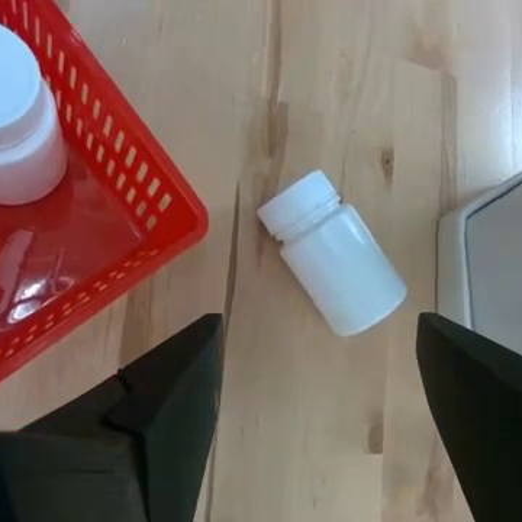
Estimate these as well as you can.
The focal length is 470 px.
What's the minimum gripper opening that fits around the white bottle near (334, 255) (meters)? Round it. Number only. 0.04
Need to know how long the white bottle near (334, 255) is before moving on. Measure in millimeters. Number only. 69
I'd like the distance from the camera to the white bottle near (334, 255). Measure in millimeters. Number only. 203
